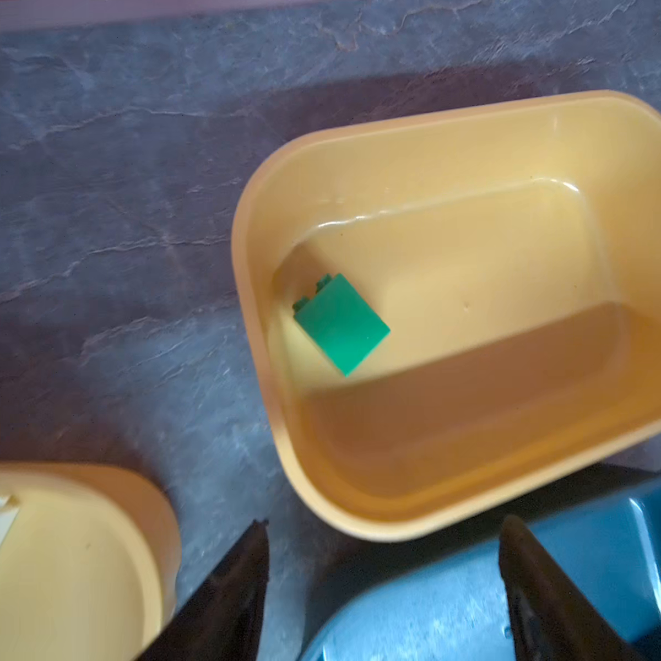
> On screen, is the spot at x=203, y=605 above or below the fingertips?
below
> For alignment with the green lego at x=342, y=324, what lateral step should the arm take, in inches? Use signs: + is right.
-0.8
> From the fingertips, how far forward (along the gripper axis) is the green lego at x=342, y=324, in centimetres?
10.2
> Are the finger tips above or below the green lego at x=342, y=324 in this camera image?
below
